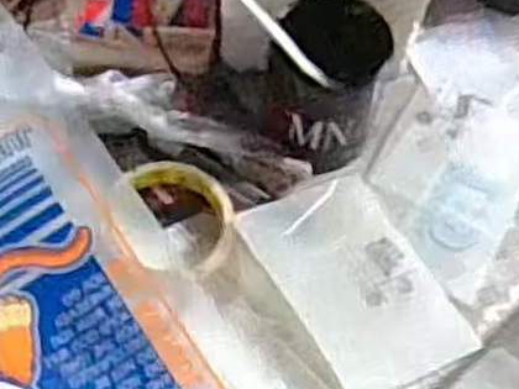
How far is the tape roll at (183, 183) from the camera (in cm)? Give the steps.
Edge pixels: (140, 165), (219, 268)
True span ≈ 8.8 cm
Span in the image = √((219 − 140)² + (268 − 165)²) = 130 px
Focal length ≈ 980 px
Depth = focal length × true span ÷ span in the image = 980 × 8.8 ÷ 130 = 66.3 cm
